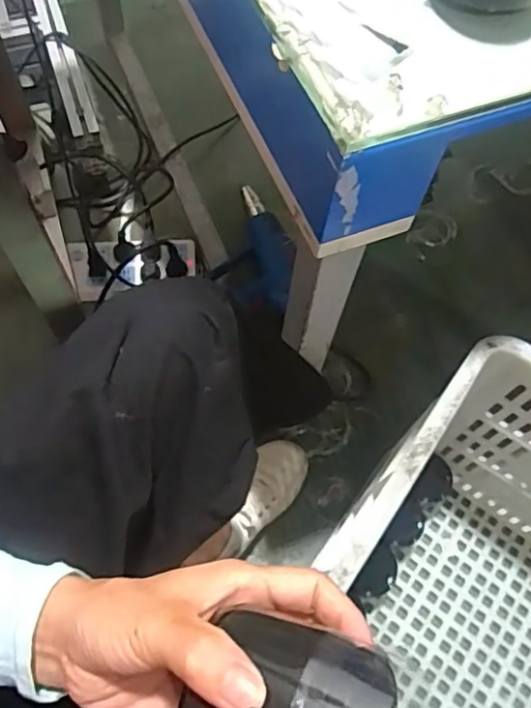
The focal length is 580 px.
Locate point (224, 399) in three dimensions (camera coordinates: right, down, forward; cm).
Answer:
(-3.4, 3.5, 47.0)

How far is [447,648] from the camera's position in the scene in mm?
747

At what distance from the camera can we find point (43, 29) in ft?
3.08

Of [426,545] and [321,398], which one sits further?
[426,545]

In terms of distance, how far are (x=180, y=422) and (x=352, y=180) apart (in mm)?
226

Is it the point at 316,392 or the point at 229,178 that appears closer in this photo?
the point at 316,392

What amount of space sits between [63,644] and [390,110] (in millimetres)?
305

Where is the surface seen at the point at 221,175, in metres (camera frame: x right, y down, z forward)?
(-0.086, -0.339, 1.084)

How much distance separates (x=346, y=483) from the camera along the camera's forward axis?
81.3cm

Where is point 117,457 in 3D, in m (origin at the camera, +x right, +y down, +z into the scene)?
(-0.107, 0.073, 0.417)

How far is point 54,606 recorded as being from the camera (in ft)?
0.86

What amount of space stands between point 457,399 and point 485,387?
0.11 meters

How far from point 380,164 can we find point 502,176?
83.8cm

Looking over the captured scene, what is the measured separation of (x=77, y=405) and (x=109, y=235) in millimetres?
600

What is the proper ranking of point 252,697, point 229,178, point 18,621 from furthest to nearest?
1. point 229,178
2. point 18,621
3. point 252,697

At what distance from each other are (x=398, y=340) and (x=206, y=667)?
2.626 ft

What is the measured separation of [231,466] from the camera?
51.2cm

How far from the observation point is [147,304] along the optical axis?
43.7 cm

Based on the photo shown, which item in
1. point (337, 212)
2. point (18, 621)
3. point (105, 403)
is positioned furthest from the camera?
point (105, 403)

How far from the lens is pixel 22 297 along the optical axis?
92.7cm

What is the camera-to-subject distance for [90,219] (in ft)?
3.12

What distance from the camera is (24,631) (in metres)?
0.26

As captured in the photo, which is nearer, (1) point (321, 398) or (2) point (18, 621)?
(2) point (18, 621)
